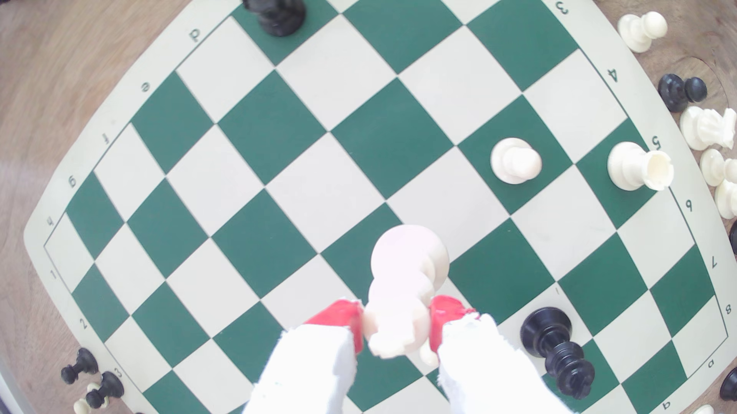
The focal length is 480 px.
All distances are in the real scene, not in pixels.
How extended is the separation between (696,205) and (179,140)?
0.839ft

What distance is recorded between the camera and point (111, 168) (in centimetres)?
20.7

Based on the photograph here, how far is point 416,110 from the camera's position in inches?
7.58

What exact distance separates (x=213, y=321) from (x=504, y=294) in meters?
0.14

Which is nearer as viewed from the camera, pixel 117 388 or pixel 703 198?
pixel 703 198

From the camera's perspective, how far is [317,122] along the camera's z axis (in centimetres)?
19.6

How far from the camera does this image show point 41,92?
0.20m

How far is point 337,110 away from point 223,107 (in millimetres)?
53

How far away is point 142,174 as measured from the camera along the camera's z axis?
8.09 inches

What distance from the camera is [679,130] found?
18.6 cm

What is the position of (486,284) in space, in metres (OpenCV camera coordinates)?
(0.043, 0.030, 0.203)

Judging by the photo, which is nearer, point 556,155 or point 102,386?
point 556,155

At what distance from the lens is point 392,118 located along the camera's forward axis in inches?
7.63

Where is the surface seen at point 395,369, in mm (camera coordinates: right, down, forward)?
(4, 71, 211)

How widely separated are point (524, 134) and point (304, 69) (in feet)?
0.32

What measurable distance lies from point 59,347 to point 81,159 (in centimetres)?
13.5

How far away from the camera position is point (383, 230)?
0.20 m

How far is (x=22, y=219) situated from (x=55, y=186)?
51 mm

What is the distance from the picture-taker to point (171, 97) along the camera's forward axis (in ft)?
0.65

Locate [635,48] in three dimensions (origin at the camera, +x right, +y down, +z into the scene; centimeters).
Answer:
(11.6, -7.9, 17.8)

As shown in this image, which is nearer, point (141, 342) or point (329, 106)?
point (329, 106)
